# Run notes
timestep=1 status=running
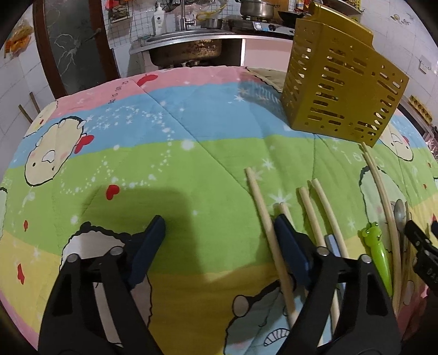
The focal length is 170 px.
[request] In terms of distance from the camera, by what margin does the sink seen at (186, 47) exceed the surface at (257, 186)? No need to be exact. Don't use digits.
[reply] five hundred eighty-two millimetres
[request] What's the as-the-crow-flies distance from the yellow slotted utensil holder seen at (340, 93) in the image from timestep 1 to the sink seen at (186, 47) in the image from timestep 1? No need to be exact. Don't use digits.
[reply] eight hundred ninety-one millimetres
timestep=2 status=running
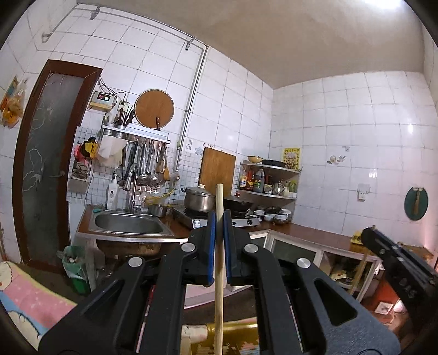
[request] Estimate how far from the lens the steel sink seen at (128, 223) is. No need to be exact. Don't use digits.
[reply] nine hundred forty-eight millimetres
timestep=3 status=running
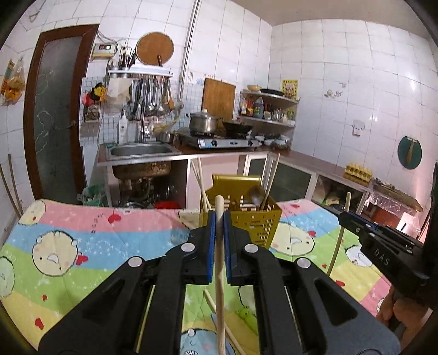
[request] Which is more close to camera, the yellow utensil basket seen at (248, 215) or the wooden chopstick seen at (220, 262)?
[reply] the wooden chopstick
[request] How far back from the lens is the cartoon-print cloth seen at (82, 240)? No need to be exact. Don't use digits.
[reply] two hundred seventy-two millimetres
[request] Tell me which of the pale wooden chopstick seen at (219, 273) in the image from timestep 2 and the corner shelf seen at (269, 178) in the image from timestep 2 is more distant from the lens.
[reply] the corner shelf
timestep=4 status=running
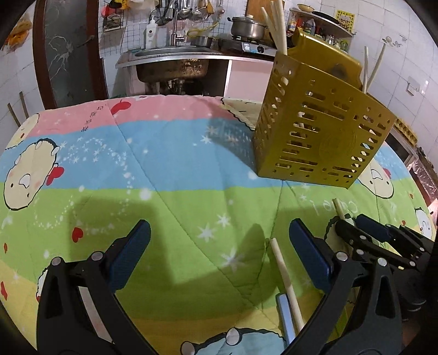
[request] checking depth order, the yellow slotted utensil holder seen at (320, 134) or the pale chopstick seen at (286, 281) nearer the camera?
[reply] the pale chopstick
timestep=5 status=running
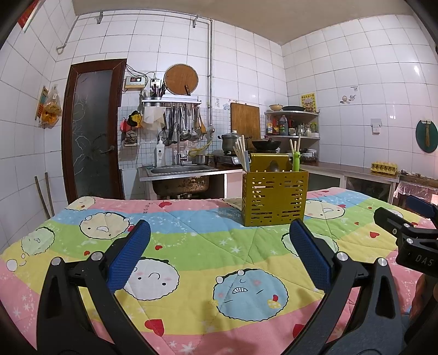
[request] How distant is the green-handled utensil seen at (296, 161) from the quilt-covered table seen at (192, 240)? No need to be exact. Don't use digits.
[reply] three hundred seventeen millimetres
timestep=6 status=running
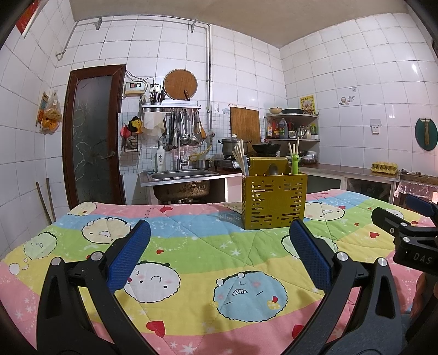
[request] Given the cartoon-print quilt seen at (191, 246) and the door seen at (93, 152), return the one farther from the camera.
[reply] the door
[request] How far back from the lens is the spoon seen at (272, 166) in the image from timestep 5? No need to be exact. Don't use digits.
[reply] four hundred twenty millimetres
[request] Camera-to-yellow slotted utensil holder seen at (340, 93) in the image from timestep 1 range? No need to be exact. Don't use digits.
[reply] one hundred thirty millimetres
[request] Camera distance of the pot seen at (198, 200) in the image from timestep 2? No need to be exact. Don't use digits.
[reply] one thousand two hundred thirty-six millimetres
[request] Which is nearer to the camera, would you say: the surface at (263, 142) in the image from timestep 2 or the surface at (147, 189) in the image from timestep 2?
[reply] the surface at (147, 189) in the image from timestep 2
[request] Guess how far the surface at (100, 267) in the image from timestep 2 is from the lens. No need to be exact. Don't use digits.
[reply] one thousand twenty-seven millimetres
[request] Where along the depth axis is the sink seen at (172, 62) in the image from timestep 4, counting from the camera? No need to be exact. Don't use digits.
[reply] seven hundred forty millimetres
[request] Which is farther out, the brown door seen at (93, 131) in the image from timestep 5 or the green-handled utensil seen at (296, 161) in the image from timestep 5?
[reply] the brown door
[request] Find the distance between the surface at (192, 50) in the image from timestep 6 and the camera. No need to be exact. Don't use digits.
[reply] one thousand five hundred sixty-four millimetres
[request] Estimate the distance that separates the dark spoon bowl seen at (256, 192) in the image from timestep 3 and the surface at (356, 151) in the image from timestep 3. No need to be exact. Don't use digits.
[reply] one thousand seven hundred seventy-three millimetres
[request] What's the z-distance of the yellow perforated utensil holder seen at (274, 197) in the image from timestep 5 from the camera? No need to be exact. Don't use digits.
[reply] three hundred sixty-six millimetres
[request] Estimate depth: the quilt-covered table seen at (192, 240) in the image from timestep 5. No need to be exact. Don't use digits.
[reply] three hundred ten millimetres
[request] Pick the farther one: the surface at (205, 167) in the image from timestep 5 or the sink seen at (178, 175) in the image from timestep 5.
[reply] the surface at (205, 167) in the image from timestep 5
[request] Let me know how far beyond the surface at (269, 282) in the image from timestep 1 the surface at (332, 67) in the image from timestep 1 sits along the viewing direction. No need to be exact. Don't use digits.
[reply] twenty millimetres
